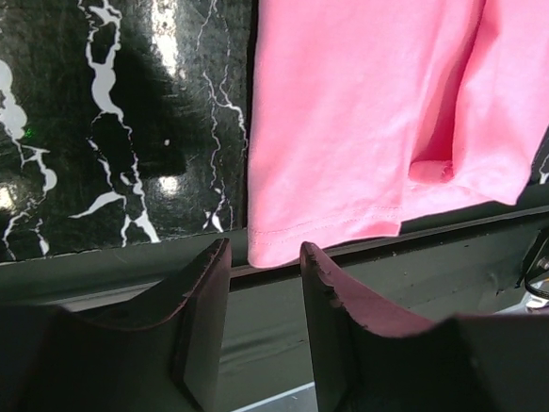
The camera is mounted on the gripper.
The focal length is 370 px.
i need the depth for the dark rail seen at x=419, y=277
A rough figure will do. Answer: 31 cm
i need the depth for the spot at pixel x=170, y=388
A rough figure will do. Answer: 7 cm
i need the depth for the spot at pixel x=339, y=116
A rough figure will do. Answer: 19 cm
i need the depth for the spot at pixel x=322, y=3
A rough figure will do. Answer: 16 cm
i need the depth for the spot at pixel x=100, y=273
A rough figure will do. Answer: 18 cm
